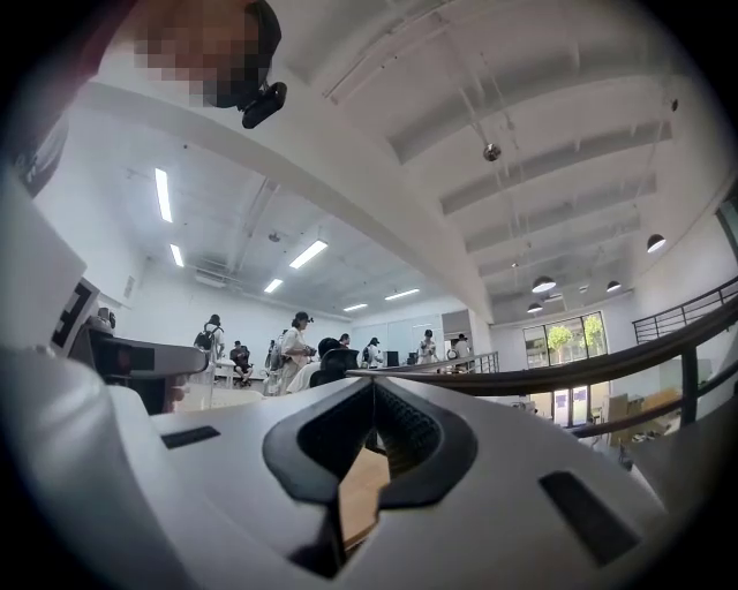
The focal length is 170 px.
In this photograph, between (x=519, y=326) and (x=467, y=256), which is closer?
(x=467, y=256)

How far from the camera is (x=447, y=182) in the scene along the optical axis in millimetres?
2618

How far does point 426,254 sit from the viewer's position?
6.574 ft

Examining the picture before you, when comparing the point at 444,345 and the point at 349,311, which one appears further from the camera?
the point at 349,311

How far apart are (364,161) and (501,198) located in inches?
115.24

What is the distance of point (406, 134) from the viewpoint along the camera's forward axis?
1846 millimetres

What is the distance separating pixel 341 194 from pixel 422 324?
4951 millimetres

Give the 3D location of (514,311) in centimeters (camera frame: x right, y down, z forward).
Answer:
(489.5, 63.7, 517.3)

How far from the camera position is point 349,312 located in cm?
655.0

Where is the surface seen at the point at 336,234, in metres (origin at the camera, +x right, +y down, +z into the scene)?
(-0.872, -1.338, 3.807)

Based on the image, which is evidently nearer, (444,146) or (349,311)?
(444,146)

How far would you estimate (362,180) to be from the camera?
1371mm

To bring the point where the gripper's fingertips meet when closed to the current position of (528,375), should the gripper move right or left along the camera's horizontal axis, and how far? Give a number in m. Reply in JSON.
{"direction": "right", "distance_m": 0.530}

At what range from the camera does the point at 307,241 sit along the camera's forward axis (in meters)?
3.961

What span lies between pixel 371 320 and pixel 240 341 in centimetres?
449.7

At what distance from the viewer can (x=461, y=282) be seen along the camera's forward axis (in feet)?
9.886

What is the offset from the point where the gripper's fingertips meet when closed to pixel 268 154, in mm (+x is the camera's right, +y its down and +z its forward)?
(-623, -873, 675)

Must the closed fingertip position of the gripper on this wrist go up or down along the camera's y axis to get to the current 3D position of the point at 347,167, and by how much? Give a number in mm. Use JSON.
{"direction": "up", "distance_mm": 1089}

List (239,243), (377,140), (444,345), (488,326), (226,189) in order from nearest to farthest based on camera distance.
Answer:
(377,140) → (226,189) → (239,243) → (444,345) → (488,326)

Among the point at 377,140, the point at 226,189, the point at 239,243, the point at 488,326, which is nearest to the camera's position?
the point at 377,140

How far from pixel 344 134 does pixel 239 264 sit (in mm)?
4902

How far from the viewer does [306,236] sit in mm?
3803

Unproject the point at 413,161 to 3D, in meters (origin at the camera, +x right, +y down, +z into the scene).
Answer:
(0.552, -1.883, 2.135)

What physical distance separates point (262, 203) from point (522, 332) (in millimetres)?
7952

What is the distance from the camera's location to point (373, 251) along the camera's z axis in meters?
4.499

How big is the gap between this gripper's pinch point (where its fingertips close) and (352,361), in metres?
1.270

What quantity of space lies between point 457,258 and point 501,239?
1.666 meters
